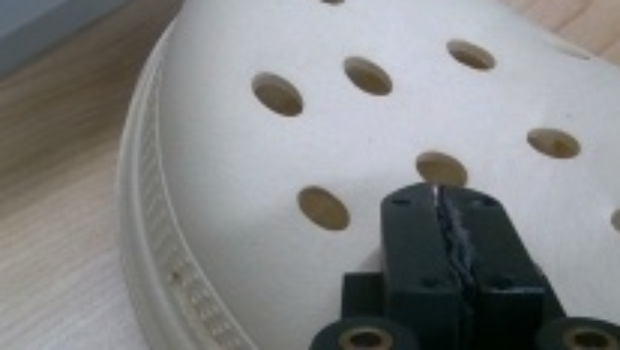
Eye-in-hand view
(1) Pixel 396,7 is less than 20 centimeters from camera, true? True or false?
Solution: True
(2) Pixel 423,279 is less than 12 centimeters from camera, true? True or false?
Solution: True
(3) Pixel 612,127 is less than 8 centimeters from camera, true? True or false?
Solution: False
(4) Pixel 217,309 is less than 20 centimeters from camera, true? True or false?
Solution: True
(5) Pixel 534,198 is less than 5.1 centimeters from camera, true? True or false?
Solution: False
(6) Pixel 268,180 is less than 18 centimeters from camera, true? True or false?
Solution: True
